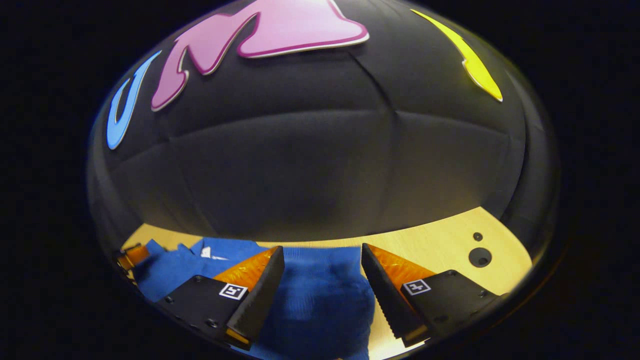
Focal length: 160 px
Query: From the camera's point of view, is the garment located at <320, 294> more than 100 mm away?
Result: yes
Query: Does point <199, 174> lie farther from the camera than point <336, 130>?
Result: yes
Query: Looking at this photo, is point <346, 79> farther from the camera than point <229, 191>?
Result: no
Query: Is point <393, 244> nearer the camera than point <362, 292>, or is it the reverse?
Result: point <362, 292>
